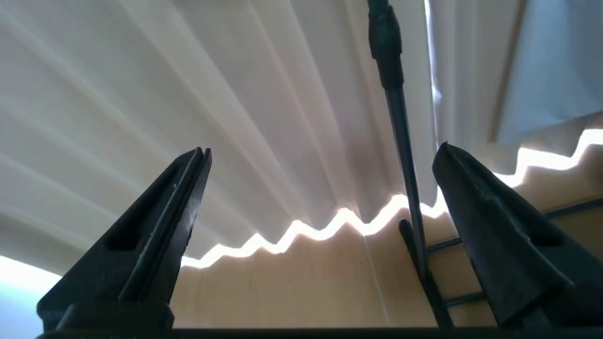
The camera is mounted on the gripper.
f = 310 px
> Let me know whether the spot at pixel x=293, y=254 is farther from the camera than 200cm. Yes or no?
No
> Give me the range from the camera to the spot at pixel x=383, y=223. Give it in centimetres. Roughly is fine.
Roughly 110cm
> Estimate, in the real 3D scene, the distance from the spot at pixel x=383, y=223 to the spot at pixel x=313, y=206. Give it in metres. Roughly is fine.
Roughly 0.27m
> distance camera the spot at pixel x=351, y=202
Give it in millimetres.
Roughly 1076mm
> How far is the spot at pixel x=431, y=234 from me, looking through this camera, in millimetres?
Roughly 1016mm
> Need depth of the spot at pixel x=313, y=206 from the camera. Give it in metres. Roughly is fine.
Roughly 1.03m
